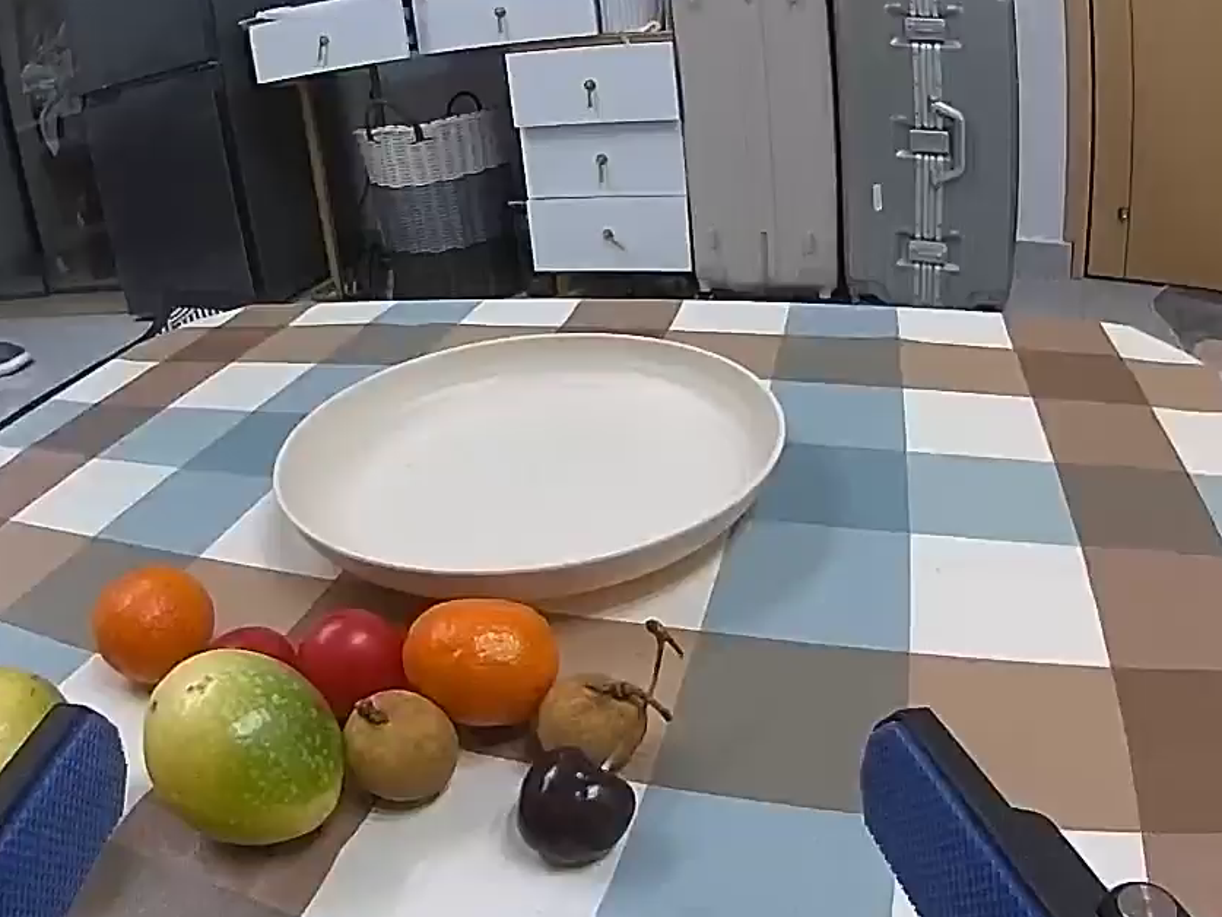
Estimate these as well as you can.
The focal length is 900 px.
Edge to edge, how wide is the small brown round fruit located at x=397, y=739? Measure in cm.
around 2.8cm
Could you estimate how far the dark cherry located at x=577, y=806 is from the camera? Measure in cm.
around 19.0cm
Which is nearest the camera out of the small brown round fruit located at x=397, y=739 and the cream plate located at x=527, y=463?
the small brown round fruit
